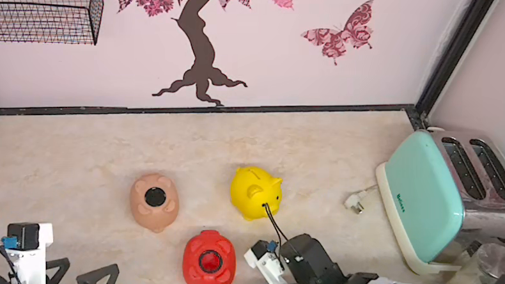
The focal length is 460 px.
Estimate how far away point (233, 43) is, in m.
1.15
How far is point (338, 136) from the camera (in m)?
1.19
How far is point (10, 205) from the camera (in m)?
1.05
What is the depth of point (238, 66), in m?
1.21
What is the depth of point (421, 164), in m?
0.91
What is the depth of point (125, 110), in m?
1.27
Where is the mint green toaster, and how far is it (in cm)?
(447, 195), 85.1 cm
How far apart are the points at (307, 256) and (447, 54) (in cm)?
73.9
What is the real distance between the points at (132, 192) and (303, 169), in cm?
42.0
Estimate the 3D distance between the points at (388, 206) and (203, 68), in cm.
55.1
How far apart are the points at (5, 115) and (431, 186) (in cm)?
103.9
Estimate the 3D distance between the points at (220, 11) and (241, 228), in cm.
49.5
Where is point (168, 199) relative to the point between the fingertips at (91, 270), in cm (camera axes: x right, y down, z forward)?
9.8, -7.4, 28.0
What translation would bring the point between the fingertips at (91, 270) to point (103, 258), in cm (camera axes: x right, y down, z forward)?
-3.9, 5.2, 30.4
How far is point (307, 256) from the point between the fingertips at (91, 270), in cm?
32.3
